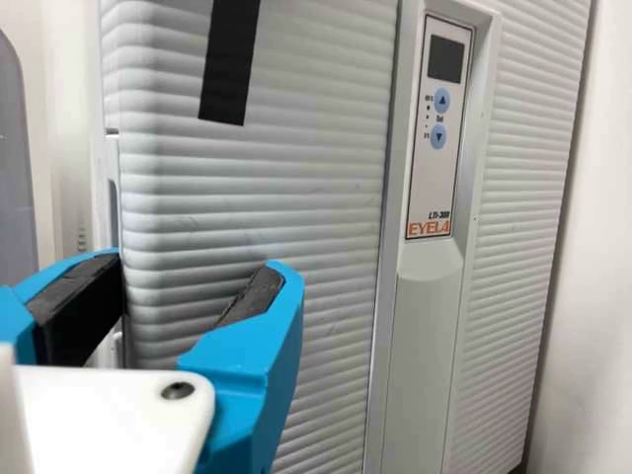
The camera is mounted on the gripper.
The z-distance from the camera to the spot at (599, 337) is 12 inches.
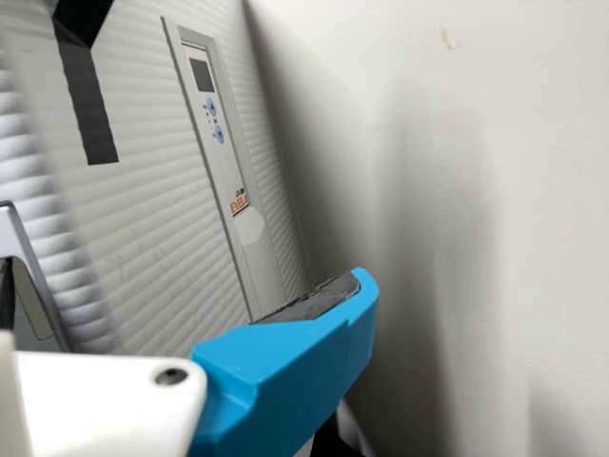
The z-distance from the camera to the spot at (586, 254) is 12 inches.
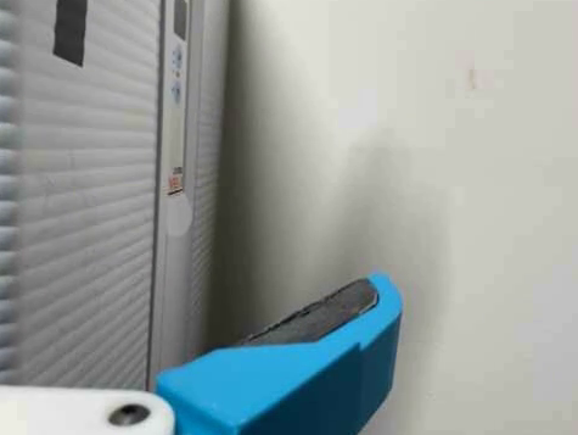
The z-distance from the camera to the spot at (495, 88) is 14 inches.
